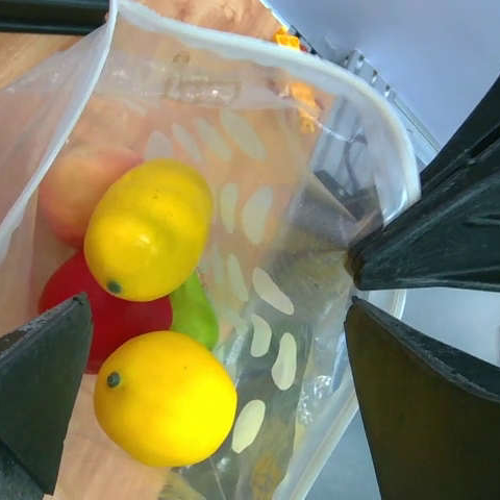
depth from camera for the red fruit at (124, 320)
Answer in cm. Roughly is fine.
24 cm

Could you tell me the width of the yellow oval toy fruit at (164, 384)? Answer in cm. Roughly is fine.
7 cm

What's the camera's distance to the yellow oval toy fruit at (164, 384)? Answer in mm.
207 mm

